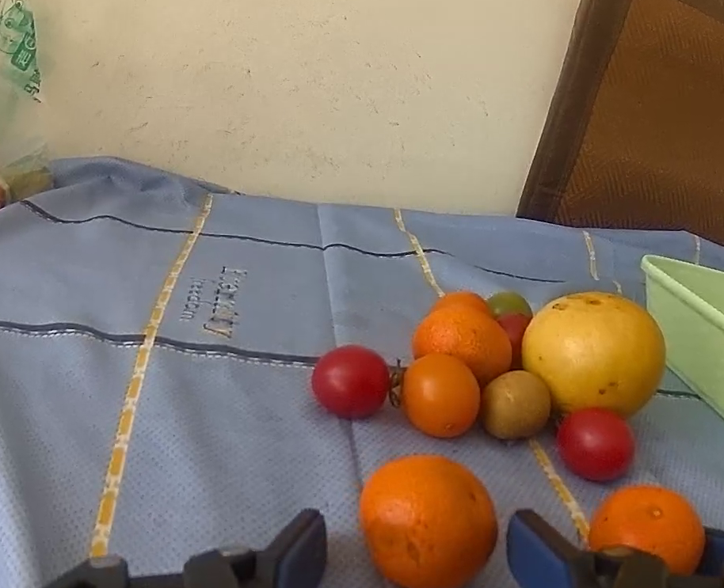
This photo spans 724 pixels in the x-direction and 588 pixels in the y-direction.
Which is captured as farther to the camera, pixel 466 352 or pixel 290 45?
pixel 290 45

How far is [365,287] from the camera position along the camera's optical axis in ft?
1.120

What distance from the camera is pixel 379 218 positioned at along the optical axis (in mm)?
462

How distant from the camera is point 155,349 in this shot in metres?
0.235

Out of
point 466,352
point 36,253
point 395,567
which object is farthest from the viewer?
point 36,253

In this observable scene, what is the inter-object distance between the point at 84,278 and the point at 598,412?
10.03 inches

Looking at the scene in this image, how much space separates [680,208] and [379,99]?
309 millimetres

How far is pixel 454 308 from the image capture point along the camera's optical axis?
0.244 meters

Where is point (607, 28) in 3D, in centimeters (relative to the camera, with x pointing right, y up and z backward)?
(19.5, 23.1, -43.0)

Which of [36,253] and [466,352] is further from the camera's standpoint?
[36,253]

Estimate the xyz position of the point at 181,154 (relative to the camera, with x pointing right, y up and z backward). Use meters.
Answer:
(-0.151, 0.119, -0.467)

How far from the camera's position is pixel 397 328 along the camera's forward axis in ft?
0.979

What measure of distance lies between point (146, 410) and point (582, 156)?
1.397 ft

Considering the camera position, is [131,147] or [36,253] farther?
[131,147]

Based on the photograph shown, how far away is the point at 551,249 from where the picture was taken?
18.24 inches

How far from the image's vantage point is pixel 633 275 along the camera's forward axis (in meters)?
0.462

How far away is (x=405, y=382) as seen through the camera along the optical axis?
0.707 feet

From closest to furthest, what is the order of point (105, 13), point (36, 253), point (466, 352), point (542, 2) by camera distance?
1. point (466, 352)
2. point (36, 253)
3. point (105, 13)
4. point (542, 2)

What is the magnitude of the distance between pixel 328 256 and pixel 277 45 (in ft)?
0.625

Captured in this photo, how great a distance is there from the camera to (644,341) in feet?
0.714

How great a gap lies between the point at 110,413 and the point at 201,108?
32.6 cm

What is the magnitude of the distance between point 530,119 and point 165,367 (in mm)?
388

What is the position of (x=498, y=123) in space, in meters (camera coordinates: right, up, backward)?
(0.114, 0.150, -0.487)
